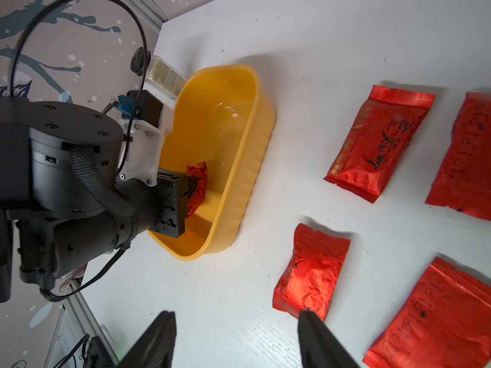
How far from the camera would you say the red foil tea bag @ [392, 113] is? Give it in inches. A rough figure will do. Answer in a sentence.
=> The camera is separated from the red foil tea bag @ [392, 113] by 8 inches.
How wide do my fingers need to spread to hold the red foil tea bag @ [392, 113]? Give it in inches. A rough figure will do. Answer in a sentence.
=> To fit around the red foil tea bag @ [392, 113], the fingers should spread 2 inches.
